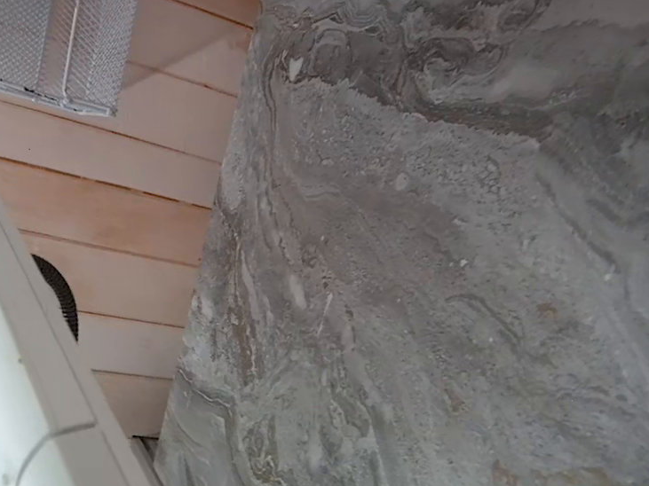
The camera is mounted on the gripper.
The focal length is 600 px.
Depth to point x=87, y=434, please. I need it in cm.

9.0 centimetres

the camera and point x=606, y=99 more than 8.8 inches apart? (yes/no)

Yes

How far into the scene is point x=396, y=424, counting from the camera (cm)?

35.3 centimetres

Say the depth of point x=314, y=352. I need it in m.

0.425 metres

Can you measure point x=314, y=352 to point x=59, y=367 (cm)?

33.0 centimetres

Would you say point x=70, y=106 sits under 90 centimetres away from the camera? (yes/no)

Yes

